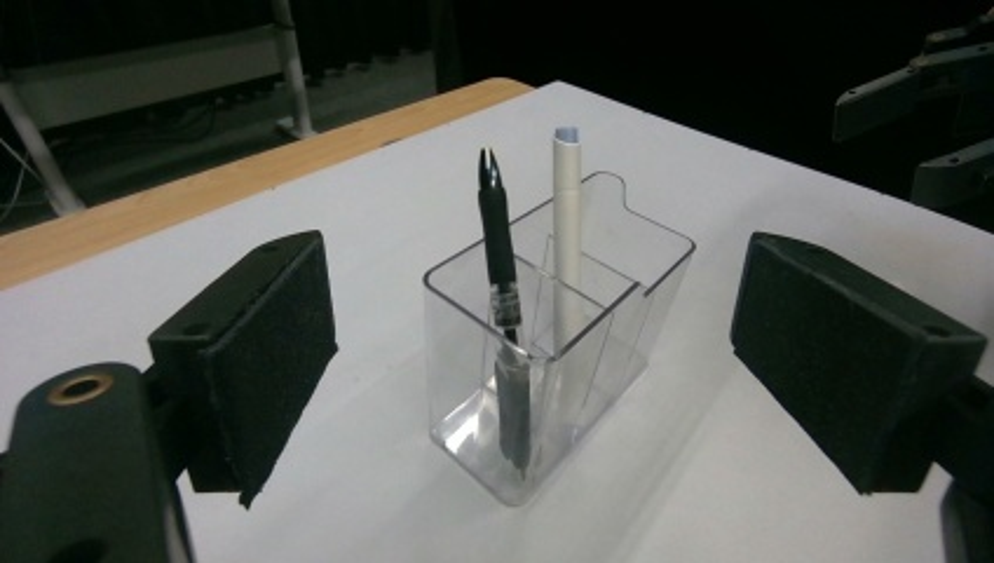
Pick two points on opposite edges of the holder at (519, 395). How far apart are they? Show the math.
Physical size ~ 15.3 cm
Edge pixels: (432, 437), (634, 212)
Size in the image = sqrt((634 - 432)**2 + (437 - 212)**2) = 302 px
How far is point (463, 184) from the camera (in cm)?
44.6
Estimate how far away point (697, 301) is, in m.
0.347
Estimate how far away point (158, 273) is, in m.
0.335
